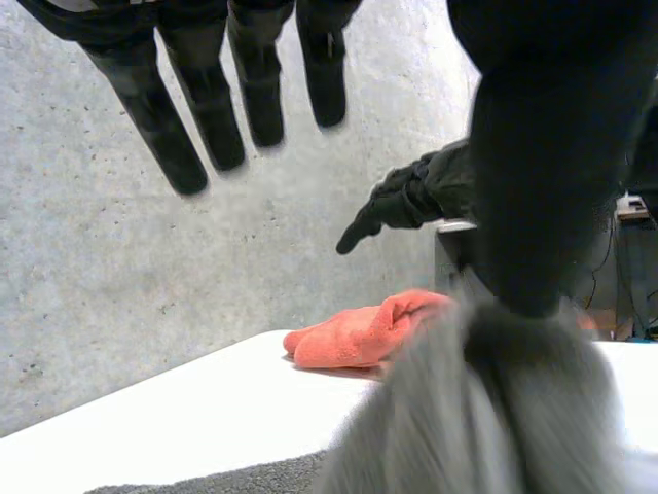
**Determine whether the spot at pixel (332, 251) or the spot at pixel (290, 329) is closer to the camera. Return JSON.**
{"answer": "spot at pixel (290, 329)"}

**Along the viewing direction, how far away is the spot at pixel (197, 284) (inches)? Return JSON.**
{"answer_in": 29.8}

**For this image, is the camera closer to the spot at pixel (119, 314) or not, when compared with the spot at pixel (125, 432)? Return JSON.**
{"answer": false}

